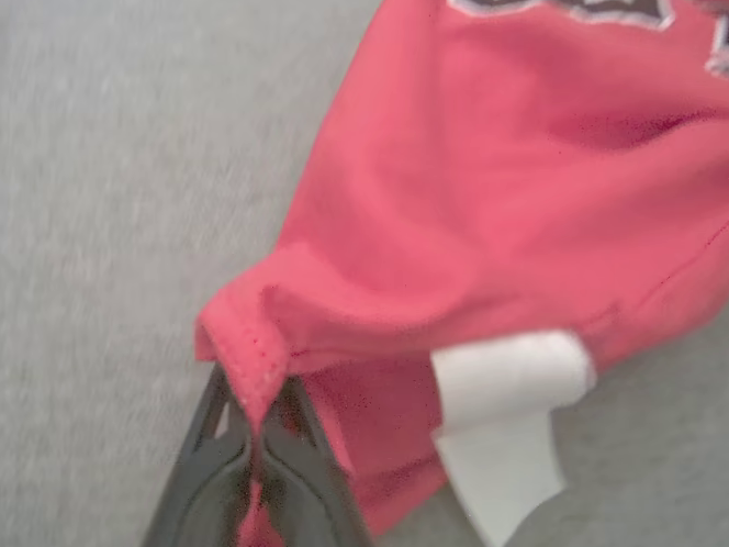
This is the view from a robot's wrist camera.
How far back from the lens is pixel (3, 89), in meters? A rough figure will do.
0.16 meters or so.
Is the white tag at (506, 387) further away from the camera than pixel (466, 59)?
Nope.
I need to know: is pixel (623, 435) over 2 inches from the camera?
Yep.
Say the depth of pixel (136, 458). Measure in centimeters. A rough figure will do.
Around 11 centimeters.
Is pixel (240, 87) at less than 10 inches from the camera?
Yep.
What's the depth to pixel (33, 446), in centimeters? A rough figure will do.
Approximately 10 centimeters.
